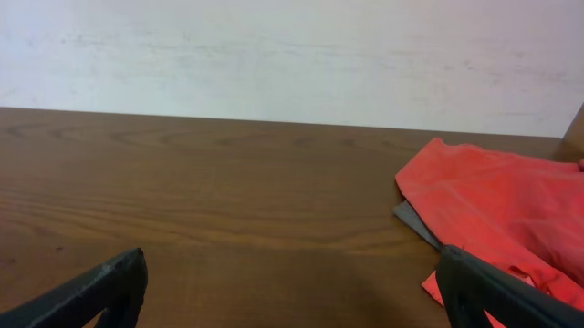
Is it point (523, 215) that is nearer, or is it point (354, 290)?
point (354, 290)

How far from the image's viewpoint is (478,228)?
31.8 centimetres

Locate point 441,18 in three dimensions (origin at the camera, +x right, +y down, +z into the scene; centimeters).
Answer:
(25.8, -24.5, 49.9)

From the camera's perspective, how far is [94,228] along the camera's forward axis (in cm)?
33.3

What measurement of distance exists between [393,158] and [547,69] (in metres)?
0.333

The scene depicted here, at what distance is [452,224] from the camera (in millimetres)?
330

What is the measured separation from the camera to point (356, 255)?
1.039ft

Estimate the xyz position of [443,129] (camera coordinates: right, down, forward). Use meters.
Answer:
(0.313, -0.067, 0.596)

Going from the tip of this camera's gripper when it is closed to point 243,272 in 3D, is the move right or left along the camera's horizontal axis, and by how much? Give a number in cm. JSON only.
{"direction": "left", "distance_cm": 4.5}

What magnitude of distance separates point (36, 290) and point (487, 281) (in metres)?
0.348

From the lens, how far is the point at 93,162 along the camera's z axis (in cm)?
45.0

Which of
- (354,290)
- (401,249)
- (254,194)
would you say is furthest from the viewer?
(254,194)

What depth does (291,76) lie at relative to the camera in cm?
55.6

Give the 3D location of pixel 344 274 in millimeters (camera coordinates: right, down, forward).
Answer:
(55, 112, 294)

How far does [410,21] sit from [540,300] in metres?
0.541

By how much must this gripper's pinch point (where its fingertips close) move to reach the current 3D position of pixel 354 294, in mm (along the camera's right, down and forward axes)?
(61, 89, 181)

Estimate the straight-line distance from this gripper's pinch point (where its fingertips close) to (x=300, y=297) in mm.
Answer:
198

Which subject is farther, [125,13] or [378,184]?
[125,13]

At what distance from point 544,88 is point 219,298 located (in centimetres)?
66.2

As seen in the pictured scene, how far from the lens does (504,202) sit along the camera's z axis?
37.2 centimetres

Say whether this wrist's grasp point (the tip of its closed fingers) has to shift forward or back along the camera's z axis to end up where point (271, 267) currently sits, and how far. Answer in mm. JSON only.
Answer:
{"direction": "forward", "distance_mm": 203}

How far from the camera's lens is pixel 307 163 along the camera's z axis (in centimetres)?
47.5

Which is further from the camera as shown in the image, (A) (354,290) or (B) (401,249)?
(B) (401,249)

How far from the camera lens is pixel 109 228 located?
0.334m

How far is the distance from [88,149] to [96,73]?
18.3 cm

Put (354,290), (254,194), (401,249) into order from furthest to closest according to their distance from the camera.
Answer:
(254,194)
(401,249)
(354,290)

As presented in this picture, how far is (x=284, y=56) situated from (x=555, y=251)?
46.3cm
